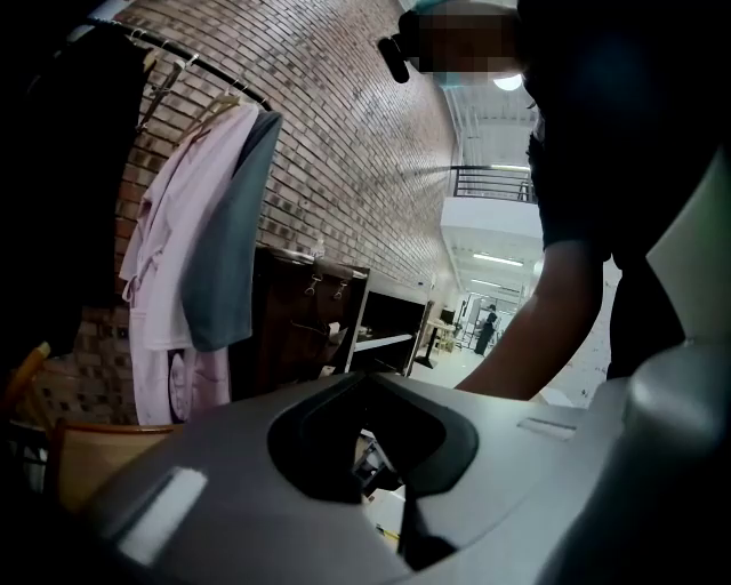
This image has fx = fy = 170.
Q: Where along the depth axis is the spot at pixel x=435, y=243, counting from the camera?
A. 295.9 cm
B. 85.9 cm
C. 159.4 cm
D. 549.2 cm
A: A
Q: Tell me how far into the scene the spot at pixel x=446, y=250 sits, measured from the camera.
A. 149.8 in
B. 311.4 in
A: A
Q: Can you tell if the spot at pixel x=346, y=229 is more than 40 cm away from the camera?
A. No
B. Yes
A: B
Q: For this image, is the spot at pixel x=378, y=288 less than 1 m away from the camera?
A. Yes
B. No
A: A
